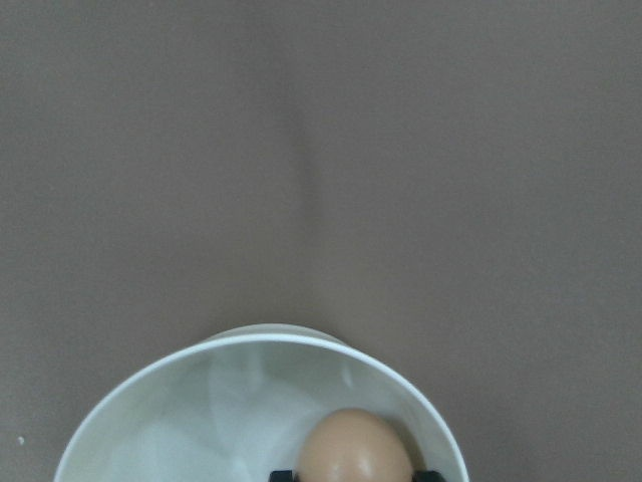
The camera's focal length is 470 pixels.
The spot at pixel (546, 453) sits 183 millimetres from the camera.
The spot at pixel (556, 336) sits 177 millimetres from the camera.
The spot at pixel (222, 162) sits 163 millimetres from the camera.
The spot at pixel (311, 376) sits 167 millimetres from the camera.
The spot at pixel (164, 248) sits 166 millimetres from the camera.
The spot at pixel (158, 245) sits 166 millimetres from the camera.
